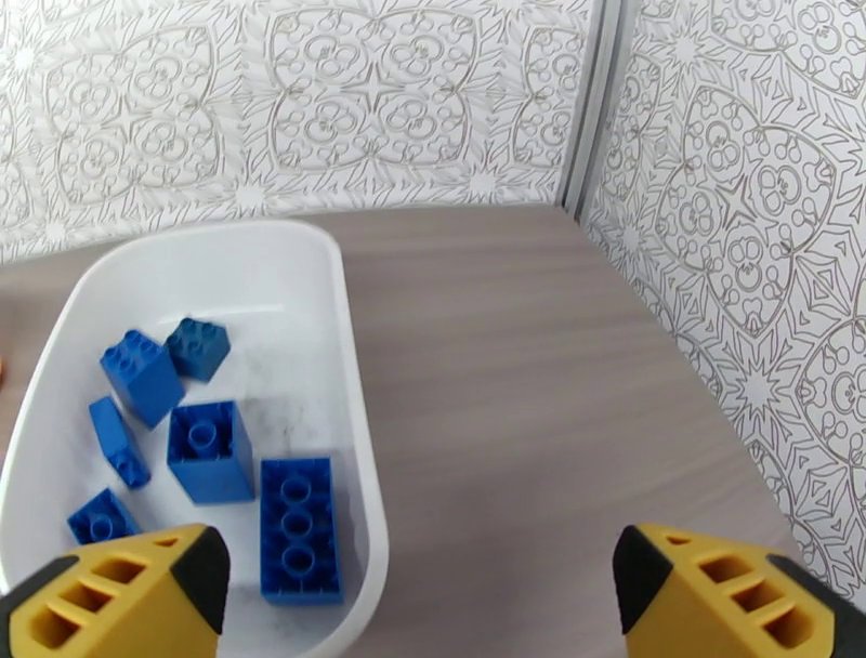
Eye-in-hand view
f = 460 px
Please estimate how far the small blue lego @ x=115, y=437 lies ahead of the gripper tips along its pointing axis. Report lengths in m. Roughly 0.071 m
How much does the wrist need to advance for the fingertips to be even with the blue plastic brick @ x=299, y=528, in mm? Roughly 55 mm
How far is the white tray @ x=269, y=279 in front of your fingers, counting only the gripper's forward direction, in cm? Roughly 20.4 cm
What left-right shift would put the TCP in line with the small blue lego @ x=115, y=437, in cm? 14.9 cm left
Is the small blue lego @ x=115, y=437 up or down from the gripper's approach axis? Down
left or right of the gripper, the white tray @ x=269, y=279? Left
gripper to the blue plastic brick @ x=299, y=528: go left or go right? Left
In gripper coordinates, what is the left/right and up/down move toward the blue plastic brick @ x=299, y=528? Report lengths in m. 0.055 m left, then 0.061 m down
